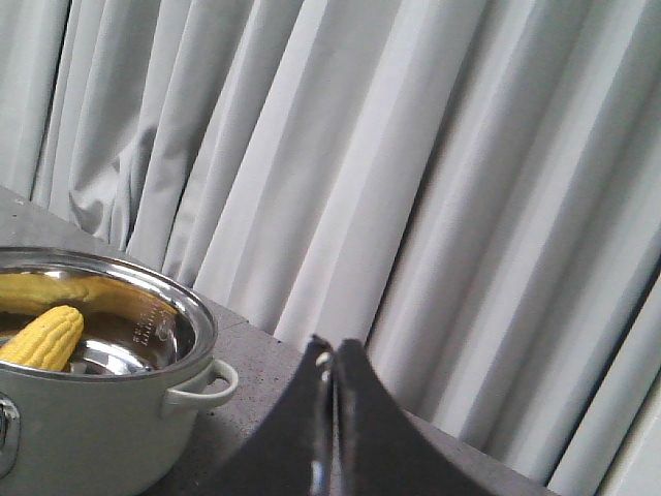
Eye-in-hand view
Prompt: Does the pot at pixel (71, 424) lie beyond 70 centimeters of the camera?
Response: no

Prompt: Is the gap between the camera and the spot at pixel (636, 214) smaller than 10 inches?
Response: no

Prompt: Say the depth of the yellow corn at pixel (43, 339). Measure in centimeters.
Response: Approximately 43.1 centimeters.

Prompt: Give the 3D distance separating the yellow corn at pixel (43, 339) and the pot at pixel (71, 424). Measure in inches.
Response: 4.8 inches

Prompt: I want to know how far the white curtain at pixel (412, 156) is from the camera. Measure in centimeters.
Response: 73.3 centimeters, roughly.

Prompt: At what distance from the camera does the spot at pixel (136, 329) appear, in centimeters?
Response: About 53.7 centimeters.

